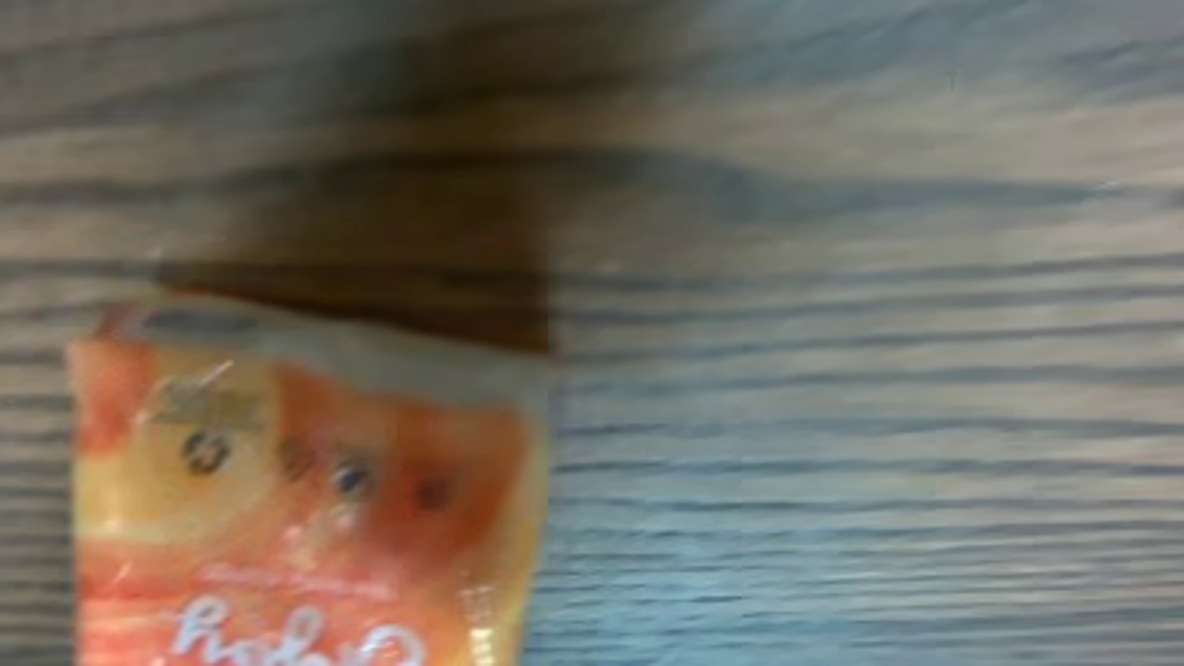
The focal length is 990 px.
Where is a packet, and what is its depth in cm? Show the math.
Pixel: (316, 452)
Endpoints: (76, 574), (520, 631)
Size in the image = √((520 - 76)² + (631 - 574)²) = 448 px
Real size ≈ 5.6 cm
Depth = focal length · real size / size in the image = 990 · 5.6 / 448 = 12.4 cm
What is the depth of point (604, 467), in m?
0.131
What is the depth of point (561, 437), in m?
0.129
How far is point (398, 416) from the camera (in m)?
0.117
